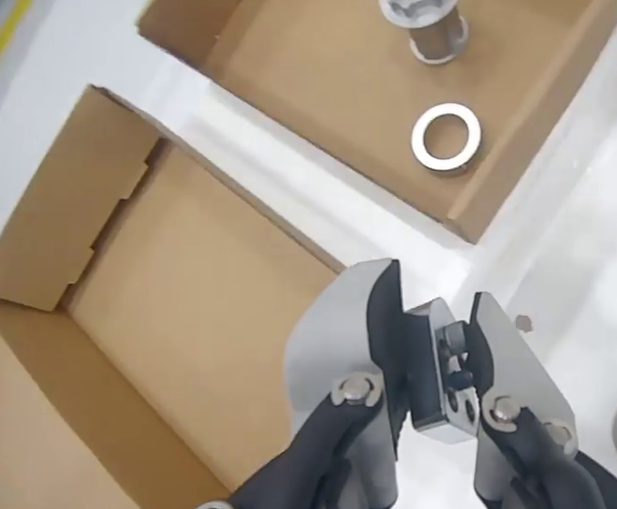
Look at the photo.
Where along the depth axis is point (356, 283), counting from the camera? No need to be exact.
12 cm
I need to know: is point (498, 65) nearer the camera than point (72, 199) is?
Yes
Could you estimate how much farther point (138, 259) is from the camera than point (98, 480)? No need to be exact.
10 cm
